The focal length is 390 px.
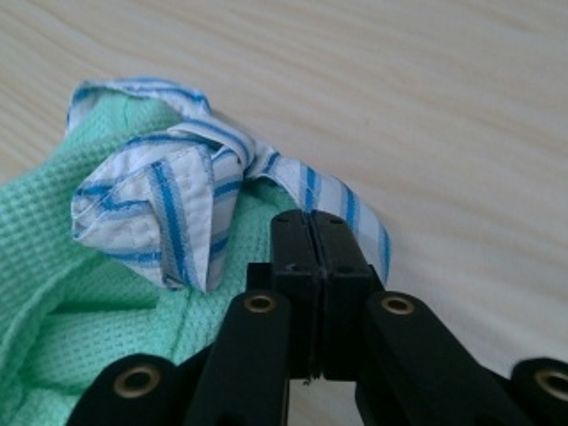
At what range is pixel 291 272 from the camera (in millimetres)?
77

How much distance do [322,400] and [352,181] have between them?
8.1cm

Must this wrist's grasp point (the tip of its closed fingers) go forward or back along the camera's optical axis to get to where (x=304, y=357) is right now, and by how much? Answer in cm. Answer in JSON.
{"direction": "back", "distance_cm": 3.4}

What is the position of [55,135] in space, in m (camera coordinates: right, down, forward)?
(-0.106, -0.036, 0.173)

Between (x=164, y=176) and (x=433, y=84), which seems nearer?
(x=164, y=176)

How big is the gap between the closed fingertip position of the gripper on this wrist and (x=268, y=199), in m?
0.035

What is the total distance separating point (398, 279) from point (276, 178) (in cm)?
5.6

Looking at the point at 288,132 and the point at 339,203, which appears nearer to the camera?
the point at 339,203

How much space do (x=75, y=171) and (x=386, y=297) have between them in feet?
0.315

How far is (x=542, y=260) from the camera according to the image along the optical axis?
5.48 inches

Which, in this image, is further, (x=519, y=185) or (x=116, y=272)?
(x=519, y=185)

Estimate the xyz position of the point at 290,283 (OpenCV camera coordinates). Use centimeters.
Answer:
(0.1, 1.4, 7.7)

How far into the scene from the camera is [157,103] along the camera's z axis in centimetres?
14.6

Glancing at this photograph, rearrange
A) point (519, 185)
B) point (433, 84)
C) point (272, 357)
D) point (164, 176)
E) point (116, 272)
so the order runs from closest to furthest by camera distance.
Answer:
point (272, 357), point (164, 176), point (116, 272), point (519, 185), point (433, 84)

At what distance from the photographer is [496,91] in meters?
0.176

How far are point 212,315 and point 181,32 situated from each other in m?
0.161

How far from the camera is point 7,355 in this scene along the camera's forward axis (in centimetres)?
9.7

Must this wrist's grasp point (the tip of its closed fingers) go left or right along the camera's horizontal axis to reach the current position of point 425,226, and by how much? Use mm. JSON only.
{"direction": "right", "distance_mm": 49}

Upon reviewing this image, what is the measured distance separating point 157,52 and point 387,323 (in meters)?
0.186

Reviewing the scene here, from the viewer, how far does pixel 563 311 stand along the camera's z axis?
5.16 inches

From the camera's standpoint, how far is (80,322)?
0.113 metres

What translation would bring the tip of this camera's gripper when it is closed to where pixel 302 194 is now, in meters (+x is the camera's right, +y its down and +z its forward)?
(0.002, -0.012, 0.010)

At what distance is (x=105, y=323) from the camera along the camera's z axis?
113mm

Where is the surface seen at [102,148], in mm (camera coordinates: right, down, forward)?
(-59, -21, 121)

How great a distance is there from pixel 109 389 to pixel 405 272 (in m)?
0.109

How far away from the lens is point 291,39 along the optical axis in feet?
0.648

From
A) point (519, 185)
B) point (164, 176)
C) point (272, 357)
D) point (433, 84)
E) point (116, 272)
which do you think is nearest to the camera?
point (272, 357)
